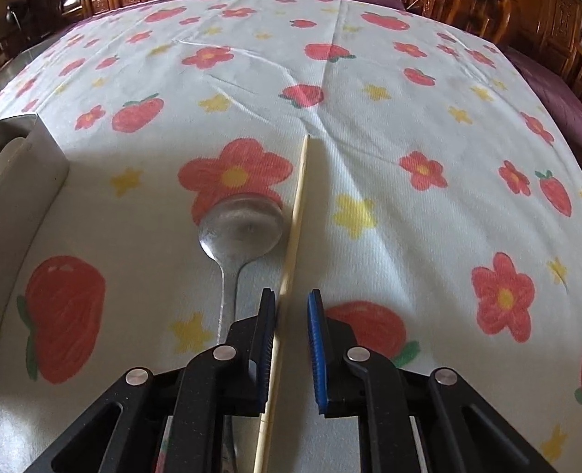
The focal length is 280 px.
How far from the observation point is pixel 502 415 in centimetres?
9.7

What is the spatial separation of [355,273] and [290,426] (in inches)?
3.12

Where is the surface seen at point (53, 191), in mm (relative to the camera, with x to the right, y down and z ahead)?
(-177, -32, 154)

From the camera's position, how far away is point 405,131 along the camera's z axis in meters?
0.191

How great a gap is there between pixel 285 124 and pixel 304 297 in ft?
0.400

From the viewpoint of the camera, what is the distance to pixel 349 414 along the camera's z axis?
0.218ft

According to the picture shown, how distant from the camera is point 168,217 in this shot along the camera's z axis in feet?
0.497

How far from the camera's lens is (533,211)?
16.1cm

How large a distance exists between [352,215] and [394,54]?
24.0 cm

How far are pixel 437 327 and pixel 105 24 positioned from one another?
732 mm

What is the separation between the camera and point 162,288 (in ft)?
0.432

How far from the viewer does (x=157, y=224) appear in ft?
0.490

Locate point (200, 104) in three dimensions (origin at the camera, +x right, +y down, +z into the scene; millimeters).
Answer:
(-73, -105, 202)

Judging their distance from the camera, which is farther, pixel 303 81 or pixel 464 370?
pixel 303 81

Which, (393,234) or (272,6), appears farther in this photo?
(272,6)

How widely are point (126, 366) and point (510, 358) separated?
202 millimetres

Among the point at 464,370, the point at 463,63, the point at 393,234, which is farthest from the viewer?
the point at 463,63

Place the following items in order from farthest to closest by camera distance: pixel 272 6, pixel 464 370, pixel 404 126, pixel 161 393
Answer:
pixel 272 6 → pixel 404 126 → pixel 464 370 → pixel 161 393

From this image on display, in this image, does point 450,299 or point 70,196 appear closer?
point 450,299

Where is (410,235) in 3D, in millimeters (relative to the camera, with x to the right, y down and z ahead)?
(66, 0, 149)

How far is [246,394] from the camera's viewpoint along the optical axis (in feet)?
0.219

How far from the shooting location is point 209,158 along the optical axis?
0.173 m

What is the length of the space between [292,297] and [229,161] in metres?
0.094
